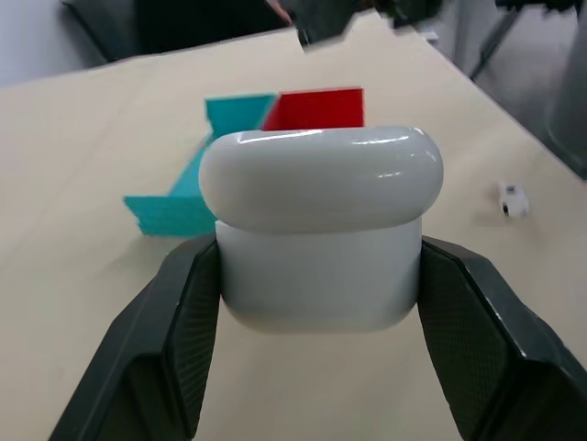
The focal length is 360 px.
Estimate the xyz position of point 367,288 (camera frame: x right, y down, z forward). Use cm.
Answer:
(1.7, 1.5, 8.3)

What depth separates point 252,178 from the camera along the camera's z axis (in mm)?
75

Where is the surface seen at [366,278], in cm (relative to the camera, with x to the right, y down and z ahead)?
(1.7, 1.3, 8.2)

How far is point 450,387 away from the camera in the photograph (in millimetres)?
75

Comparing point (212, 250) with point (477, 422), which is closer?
point (477, 422)

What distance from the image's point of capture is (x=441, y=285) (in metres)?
0.081

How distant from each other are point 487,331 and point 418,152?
0.121 ft

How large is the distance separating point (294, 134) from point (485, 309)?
0.050m

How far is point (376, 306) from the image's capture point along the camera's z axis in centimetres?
8.4

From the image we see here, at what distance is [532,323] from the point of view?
61 millimetres

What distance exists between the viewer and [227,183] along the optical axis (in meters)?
0.077

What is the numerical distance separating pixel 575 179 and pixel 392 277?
288 mm

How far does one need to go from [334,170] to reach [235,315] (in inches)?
1.72

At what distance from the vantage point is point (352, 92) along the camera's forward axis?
1.028 feet

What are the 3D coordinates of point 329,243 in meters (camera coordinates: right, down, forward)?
(0.009, 0.004, 0.082)

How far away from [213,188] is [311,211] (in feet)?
0.071

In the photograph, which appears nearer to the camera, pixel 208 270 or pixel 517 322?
pixel 517 322

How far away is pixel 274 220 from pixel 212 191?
15mm

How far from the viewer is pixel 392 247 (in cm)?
8.2

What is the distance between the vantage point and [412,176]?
0.075 m
